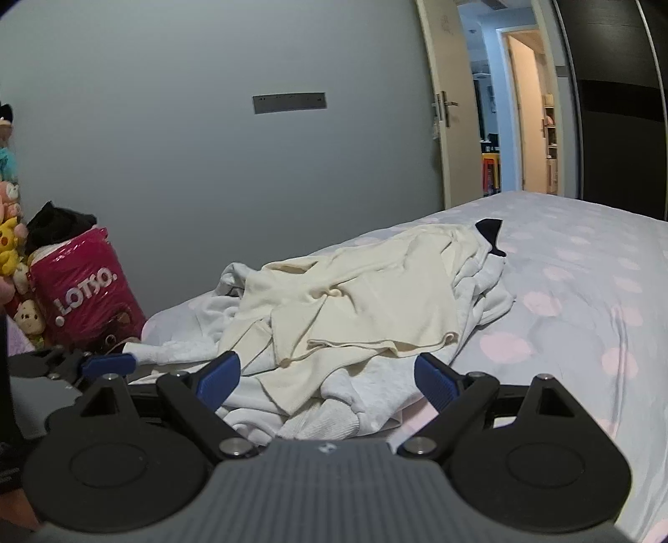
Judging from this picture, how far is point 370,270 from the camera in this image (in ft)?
1.643

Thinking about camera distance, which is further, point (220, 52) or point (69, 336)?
point (220, 52)

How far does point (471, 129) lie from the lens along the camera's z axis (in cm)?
199.8

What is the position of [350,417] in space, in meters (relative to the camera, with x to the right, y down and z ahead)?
(0.019, 0.116, 0.247)

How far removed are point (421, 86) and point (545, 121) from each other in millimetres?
2102

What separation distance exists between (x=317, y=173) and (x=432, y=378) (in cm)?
167.5

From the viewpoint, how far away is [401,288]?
41.1 centimetres

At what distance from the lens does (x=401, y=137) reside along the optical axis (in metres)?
1.891

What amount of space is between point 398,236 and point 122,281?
1.039 meters

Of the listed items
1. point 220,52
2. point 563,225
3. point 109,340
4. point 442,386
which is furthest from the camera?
point 220,52

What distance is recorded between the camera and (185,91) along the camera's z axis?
1157 millimetres

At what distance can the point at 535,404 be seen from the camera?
66 mm

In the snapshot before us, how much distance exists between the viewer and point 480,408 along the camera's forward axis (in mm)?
70

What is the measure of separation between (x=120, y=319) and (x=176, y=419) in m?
1.212

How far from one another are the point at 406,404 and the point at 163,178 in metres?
1.402

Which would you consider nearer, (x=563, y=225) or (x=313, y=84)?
(x=563, y=225)

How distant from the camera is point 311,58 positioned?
56.29 inches

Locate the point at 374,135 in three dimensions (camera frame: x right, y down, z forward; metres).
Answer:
(0.293, -0.916, 1.781)

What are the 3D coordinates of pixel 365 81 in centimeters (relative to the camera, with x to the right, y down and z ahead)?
(23.5, -124.7, 164.0)

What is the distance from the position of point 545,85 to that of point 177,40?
409.1 centimetres

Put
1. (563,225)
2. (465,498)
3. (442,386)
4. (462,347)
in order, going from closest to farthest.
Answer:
(465,498)
(442,386)
(462,347)
(563,225)

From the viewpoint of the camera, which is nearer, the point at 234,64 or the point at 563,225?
the point at 563,225

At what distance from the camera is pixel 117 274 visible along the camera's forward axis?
3.344 ft
